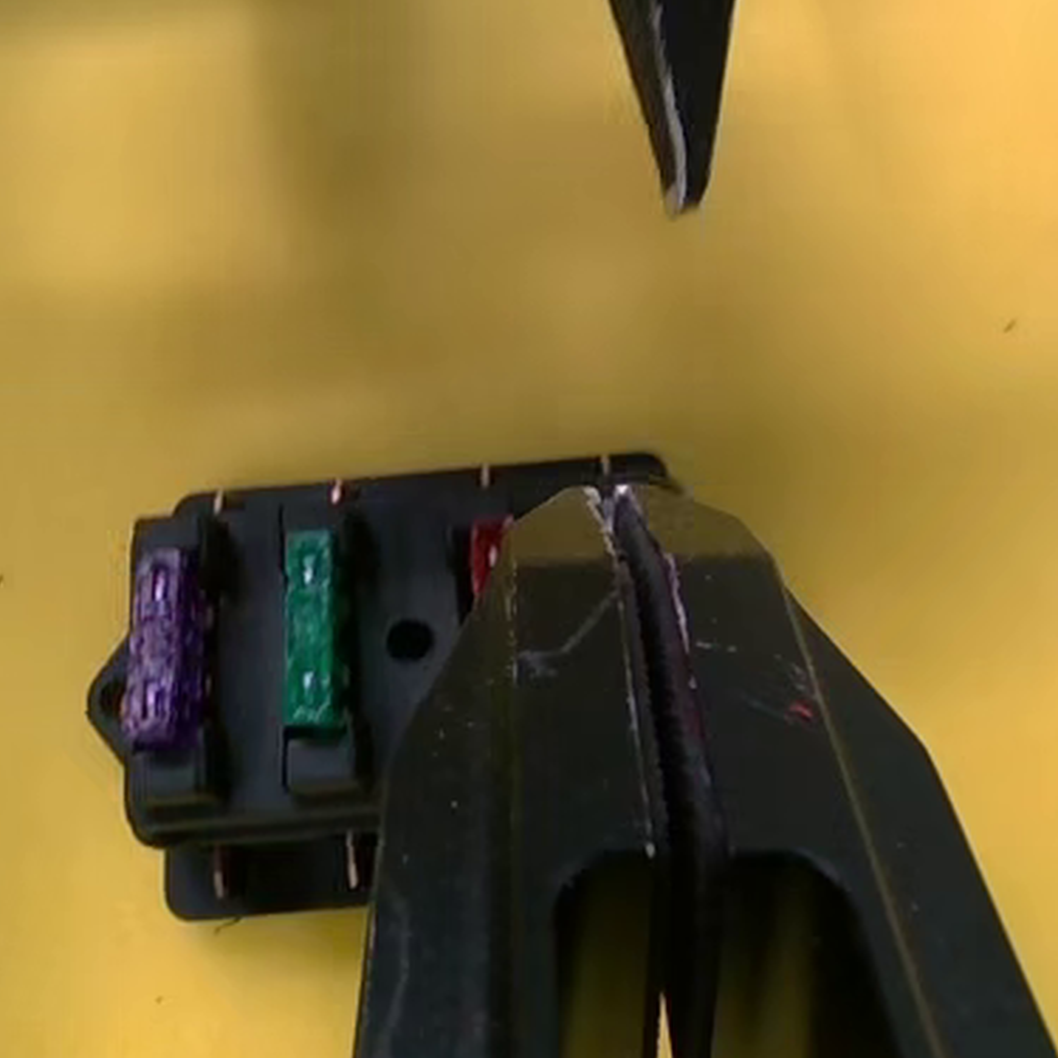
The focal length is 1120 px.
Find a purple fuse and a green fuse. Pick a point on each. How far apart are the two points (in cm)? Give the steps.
Purple fuse: at (165, 653), depth ≈ 12.2 cm
Green fuse: at (317, 681), depth ≈ 12.1 cm
Offset in the image plane ≈ 1.7 cm
Depth offset = 12.2 - 12.1 = 0.1 cm
Straight-line distance = sqrt(offset in the image plane^2 + depth offset^2) = sqrt(1.7^2 + 0.1^2) = 1.7 cm
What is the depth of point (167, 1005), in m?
0.13
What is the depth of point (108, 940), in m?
0.13
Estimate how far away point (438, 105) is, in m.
0.17
